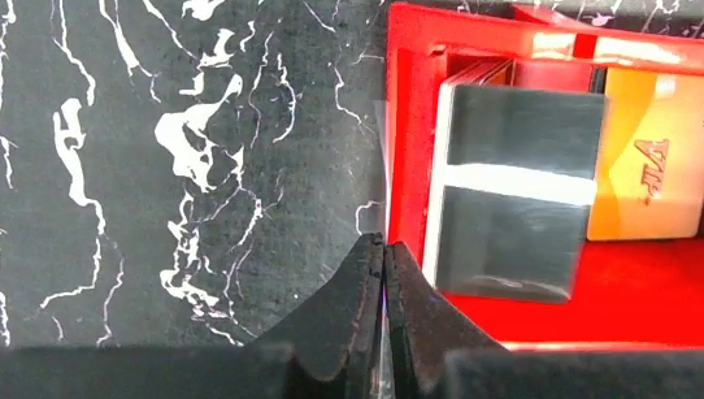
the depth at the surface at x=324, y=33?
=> 0.236 m.
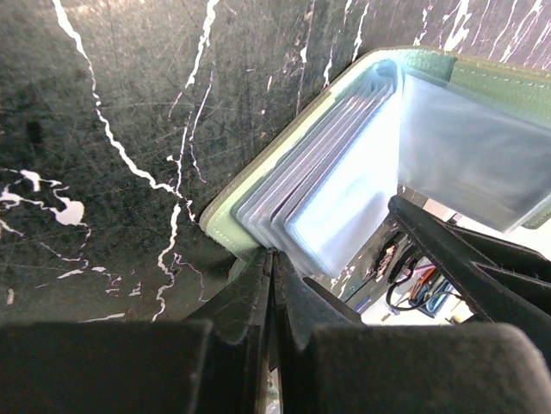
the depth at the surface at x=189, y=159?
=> 0.094 m.
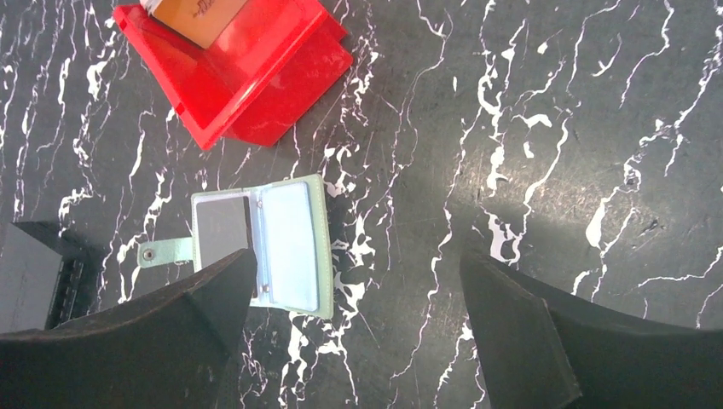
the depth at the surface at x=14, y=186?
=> 0.451 m.
